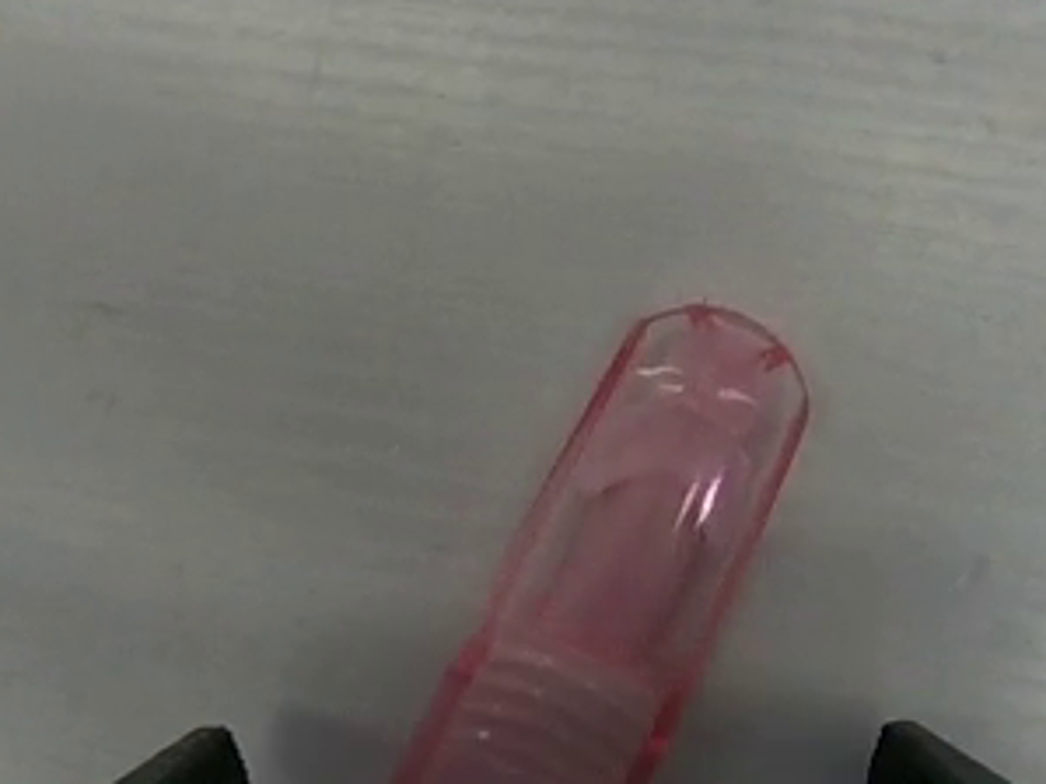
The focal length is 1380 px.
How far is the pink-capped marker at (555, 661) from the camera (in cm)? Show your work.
Physical size ≈ 2.3 cm
Edges: (483, 627), (676, 719)
Apparent size = √((676 - 483)² + (719 - 627)²) = 214 px
Distance = focal length × physical size / apparent size = 1380 × 2.3 / 214 = 14.8 cm
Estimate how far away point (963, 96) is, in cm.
13.6
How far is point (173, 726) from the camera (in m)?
0.159
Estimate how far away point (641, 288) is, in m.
0.143
